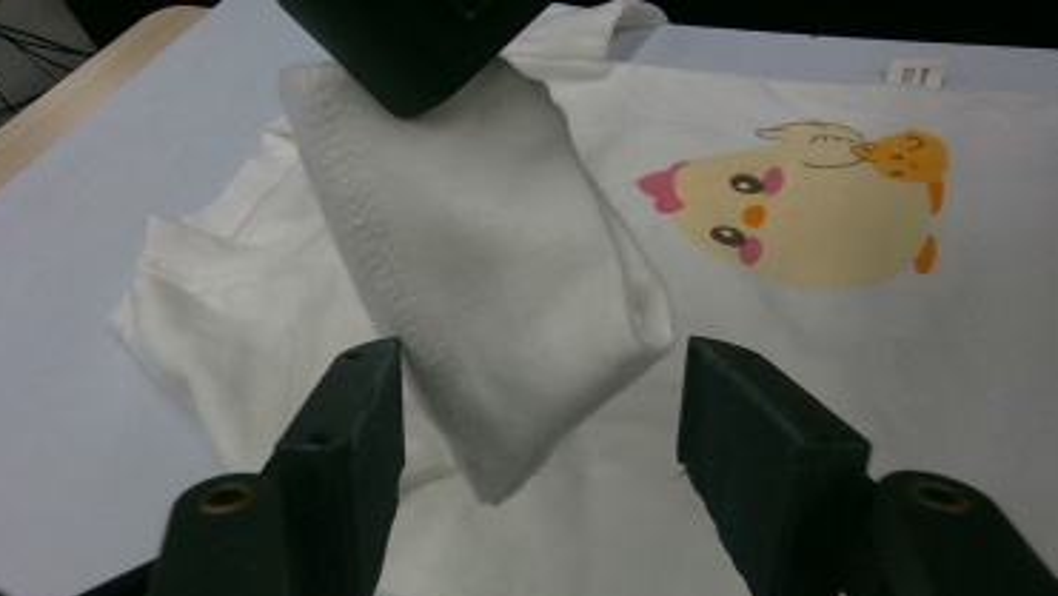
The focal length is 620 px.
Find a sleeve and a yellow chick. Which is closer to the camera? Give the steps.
Sleeve: pixel (491, 286), depth ≈ 10.6 cm
Yellow chick: pixel (808, 215), depth ≈ 23.7 cm
Depths: 10.6 < 23.7
Closer to the camera: sleeve
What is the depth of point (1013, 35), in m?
0.295
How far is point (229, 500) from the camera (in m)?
0.067
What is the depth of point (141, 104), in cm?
36.0
